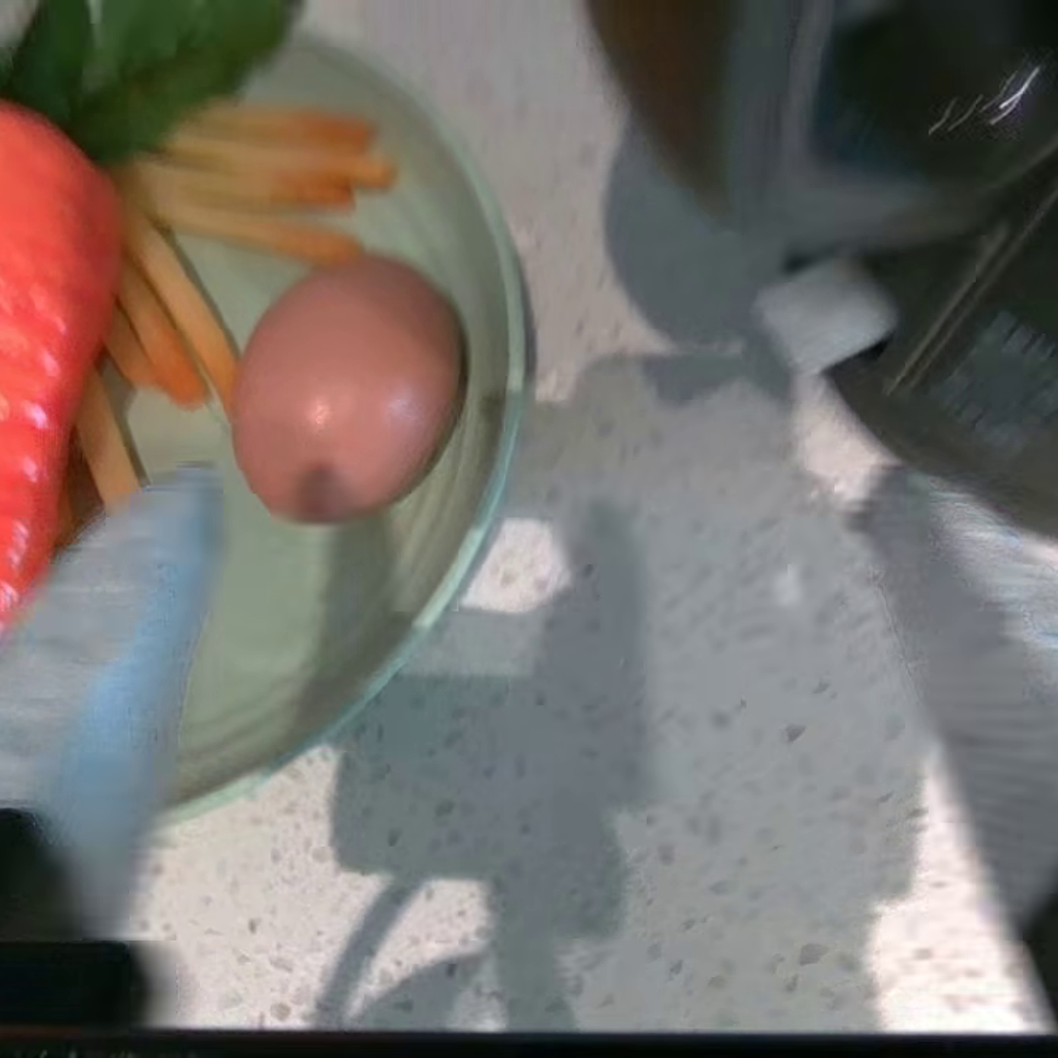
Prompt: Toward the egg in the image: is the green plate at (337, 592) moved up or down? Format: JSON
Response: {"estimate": "up"}

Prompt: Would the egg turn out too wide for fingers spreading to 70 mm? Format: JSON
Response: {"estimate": false}

